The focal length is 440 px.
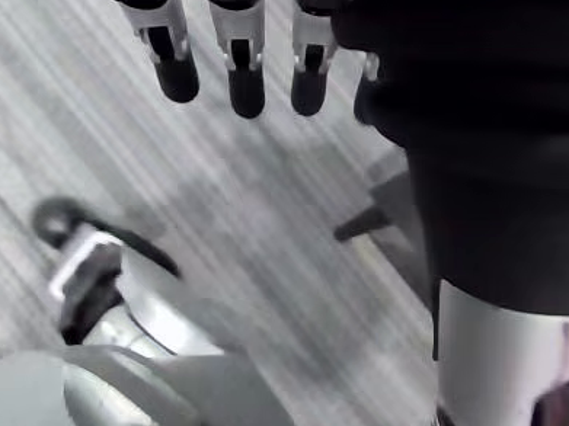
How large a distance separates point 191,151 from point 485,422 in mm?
551

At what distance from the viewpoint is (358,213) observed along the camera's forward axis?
2.179 feet

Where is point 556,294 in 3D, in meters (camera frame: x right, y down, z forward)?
(0.050, 0.015, 0.082)

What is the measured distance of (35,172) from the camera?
563mm

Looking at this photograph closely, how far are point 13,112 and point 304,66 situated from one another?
53.8 cm

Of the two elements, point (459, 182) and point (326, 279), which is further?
point (326, 279)

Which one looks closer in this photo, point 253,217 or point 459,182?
point 459,182

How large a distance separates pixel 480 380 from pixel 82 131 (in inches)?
23.29

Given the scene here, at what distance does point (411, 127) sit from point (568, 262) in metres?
0.036

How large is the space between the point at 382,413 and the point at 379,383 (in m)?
0.040

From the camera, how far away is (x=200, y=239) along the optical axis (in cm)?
59.8

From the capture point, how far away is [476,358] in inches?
3.95

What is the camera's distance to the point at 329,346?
2.045 ft

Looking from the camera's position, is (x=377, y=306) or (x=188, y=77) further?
(x=377, y=306)

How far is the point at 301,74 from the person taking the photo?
17.7cm

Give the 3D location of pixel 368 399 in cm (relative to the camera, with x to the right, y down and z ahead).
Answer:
(11.9, 25.9, 62.9)

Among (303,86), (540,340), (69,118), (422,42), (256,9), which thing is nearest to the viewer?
(422,42)

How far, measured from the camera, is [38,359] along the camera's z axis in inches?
8.81

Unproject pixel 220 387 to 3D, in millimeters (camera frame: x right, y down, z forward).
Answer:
(-36, 99, 255)

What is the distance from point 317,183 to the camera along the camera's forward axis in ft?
2.148

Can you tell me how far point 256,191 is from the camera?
0.628m

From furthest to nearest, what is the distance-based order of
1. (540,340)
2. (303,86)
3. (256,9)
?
(303,86) > (256,9) > (540,340)

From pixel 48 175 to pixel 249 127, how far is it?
0.274 metres
